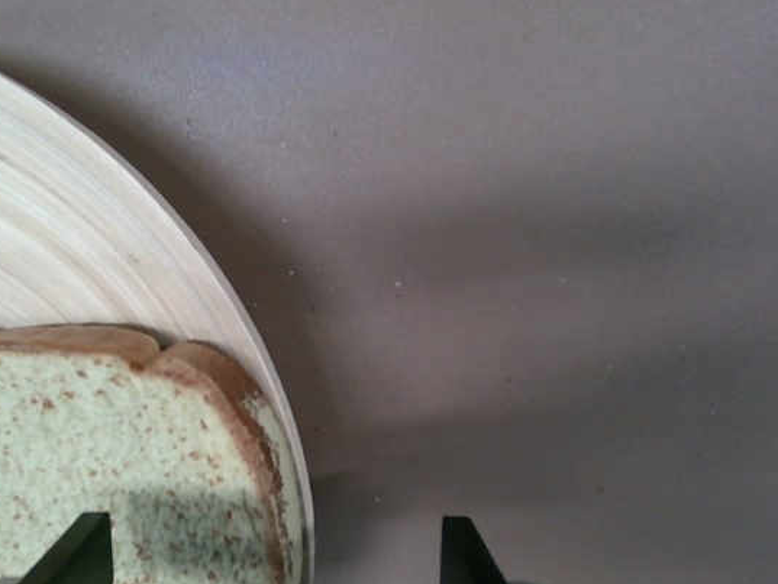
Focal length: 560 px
Seen from the camera, the bread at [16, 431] lies at a depth of sixteen centimetres.
Lining my fingers up with the bread takes a sideways move of eight centimetres left.
Seen from the wrist camera, the bread sits off the gripper axis vertically, at three centimetres up.
